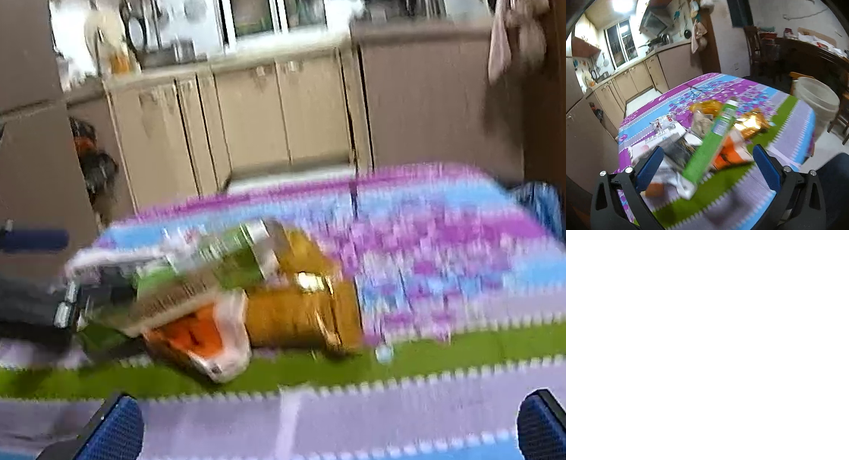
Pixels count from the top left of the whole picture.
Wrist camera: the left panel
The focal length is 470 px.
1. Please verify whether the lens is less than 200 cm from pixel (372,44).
Yep
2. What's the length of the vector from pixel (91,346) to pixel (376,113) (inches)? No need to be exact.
47 in
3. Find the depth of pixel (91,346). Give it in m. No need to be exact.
0.34 m
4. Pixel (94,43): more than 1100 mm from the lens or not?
Yep
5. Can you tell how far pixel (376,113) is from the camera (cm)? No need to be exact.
137 cm
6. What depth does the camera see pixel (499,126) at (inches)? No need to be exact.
53 in
